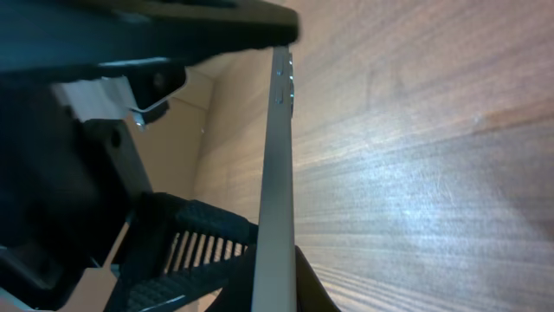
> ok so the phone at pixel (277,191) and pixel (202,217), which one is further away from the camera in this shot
Pixel (202,217)
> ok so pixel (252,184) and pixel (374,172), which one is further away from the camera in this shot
Pixel (252,184)
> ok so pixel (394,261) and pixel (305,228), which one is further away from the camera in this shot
Pixel (305,228)
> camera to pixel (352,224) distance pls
28.7 centimeters
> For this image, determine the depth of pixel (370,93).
31.6 centimeters
